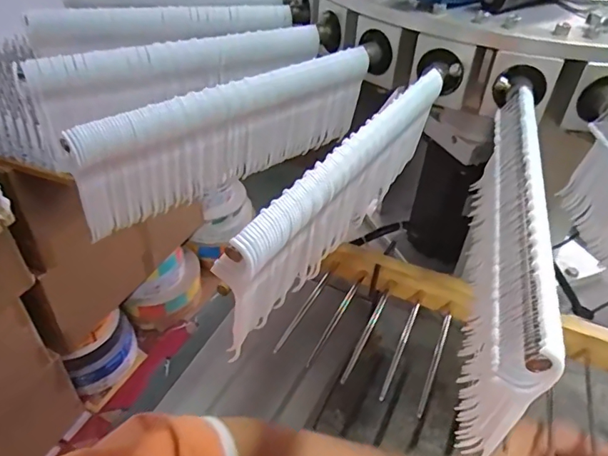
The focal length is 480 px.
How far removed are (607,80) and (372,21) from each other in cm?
16.0

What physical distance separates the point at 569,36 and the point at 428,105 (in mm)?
95

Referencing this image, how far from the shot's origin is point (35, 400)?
1.315 metres

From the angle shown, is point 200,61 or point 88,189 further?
point 200,61

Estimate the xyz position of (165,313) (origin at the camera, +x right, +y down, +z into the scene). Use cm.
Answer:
(-49.1, 30.4, 170.2)

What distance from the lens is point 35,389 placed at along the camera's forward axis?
1.301m

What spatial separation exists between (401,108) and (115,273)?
4.684ft

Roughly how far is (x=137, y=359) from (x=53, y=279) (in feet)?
1.477

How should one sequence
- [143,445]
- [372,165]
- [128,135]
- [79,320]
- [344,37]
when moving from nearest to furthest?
[128,135] → [372,165] → [143,445] → [344,37] → [79,320]

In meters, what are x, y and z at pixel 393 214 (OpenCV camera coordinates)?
(0.133, -0.020, 0.720)

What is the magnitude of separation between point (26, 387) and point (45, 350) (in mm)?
124

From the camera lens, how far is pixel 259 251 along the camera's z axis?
184 millimetres

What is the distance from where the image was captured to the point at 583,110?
0.314m

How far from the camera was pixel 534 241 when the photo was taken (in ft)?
0.602

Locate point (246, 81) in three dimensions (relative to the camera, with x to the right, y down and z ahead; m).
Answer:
(-0.034, -0.087, 0.287)

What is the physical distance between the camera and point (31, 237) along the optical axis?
111.4cm

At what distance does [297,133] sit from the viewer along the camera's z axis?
1.123 feet

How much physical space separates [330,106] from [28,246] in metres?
1.041

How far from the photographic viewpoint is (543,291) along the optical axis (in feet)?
0.540

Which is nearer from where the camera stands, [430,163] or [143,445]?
[143,445]

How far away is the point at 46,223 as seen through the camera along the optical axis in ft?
4.018

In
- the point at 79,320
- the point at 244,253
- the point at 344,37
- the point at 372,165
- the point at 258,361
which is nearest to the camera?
the point at 244,253

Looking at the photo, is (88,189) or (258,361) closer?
(88,189)
